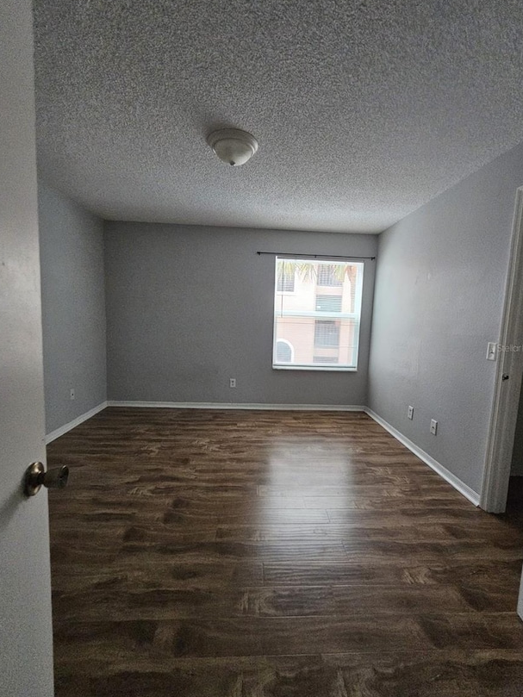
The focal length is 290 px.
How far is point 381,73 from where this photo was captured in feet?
4.40

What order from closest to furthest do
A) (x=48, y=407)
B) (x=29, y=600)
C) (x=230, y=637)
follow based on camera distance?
(x=29, y=600) < (x=230, y=637) < (x=48, y=407)

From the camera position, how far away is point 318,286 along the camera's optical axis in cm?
398

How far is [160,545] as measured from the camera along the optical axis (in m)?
1.57

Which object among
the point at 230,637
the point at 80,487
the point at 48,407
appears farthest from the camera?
the point at 48,407

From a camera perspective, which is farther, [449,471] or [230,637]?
[449,471]

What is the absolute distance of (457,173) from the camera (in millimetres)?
2204

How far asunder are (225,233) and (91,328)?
81.9 inches

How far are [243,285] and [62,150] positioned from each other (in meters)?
2.25

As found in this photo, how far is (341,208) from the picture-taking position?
3.04 m

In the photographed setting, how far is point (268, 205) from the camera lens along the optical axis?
304cm

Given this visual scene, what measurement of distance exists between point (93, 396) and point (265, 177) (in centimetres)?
323

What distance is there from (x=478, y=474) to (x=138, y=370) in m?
3.83

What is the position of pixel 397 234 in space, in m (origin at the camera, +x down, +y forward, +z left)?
(-1.33, 3.34, -1.59)

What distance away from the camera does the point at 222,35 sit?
1205 mm

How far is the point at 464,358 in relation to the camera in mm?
2201

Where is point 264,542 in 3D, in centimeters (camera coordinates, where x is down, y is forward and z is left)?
(108, 161, -2)

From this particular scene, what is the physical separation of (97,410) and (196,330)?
1625 millimetres

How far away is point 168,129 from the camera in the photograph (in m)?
1.83

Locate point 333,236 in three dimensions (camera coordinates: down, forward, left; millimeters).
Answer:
(-1521, 3887, -986)

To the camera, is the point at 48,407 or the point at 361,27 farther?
the point at 48,407

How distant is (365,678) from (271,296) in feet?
11.4
